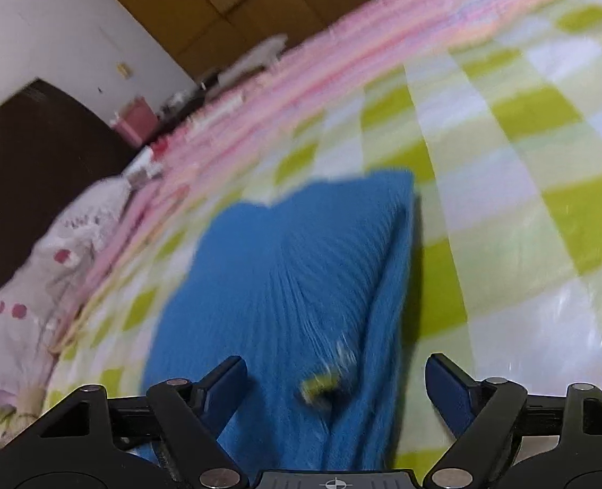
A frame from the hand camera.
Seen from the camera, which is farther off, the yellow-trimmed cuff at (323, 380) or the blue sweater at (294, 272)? The blue sweater
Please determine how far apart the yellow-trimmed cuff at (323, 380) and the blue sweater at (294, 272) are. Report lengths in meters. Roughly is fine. 0.05 meters
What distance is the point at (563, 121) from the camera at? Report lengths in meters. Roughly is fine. 0.20 meters
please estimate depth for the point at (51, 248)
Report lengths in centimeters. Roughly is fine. 78 centimeters
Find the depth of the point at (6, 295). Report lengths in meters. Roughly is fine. 0.64 meters
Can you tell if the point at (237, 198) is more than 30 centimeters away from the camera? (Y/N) Y
